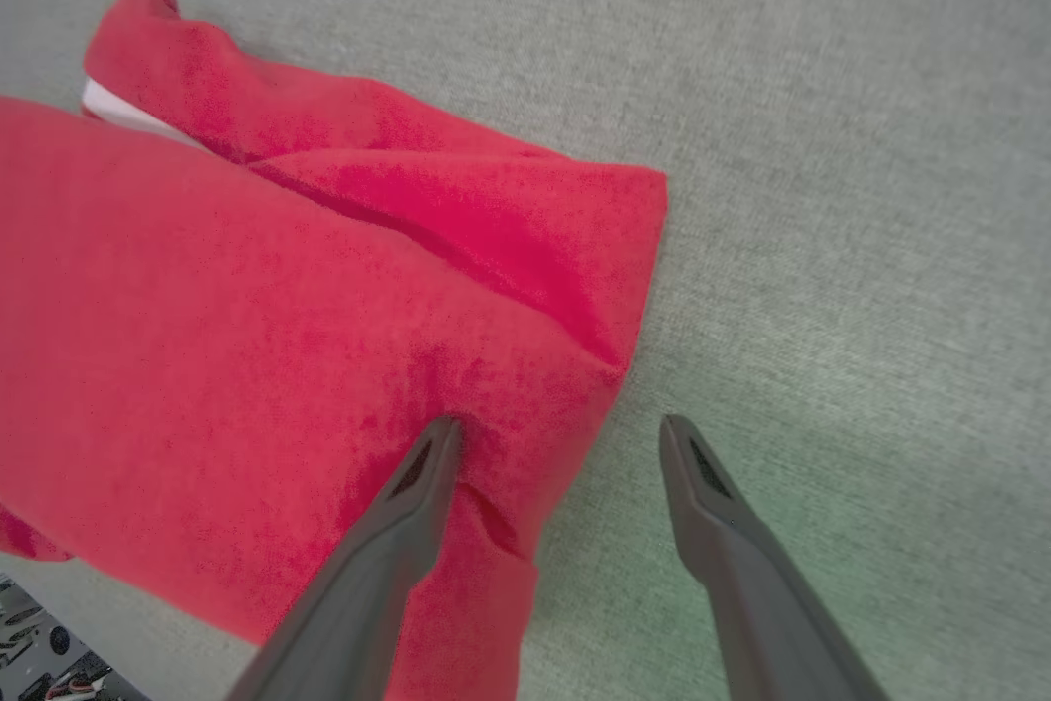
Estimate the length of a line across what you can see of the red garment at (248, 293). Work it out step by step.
True size ≈ 14.1 cm
Endpoints: (137, 587), (331, 75)
Apparent size = √((331 - 137)² + (587 - 75)²) = 548 px
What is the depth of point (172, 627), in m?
0.17
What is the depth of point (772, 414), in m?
0.12
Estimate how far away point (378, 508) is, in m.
0.08
